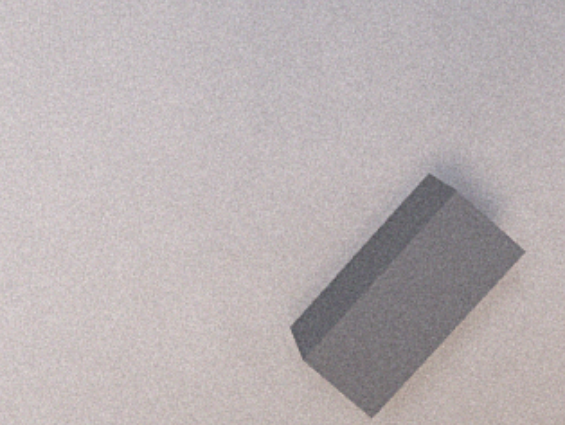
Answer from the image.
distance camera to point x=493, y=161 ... 300 millimeters
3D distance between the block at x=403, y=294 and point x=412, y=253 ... 10 millimeters
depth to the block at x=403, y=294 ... 274 millimeters
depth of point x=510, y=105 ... 298 millimeters
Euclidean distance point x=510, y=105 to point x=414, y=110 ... 24 millimeters
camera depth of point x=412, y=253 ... 273 millimeters
